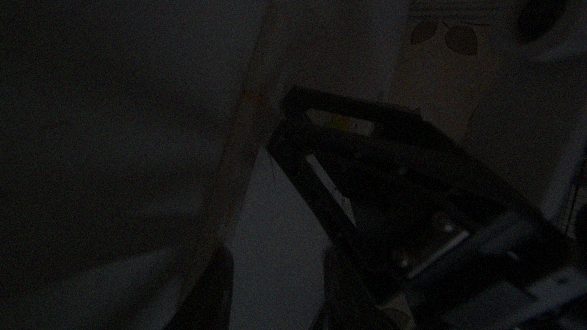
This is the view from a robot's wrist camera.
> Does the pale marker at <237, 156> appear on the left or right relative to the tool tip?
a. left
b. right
a.
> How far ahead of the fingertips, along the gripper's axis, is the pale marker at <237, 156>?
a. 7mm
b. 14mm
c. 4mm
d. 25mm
d.
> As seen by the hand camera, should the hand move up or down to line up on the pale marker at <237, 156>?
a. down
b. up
b.
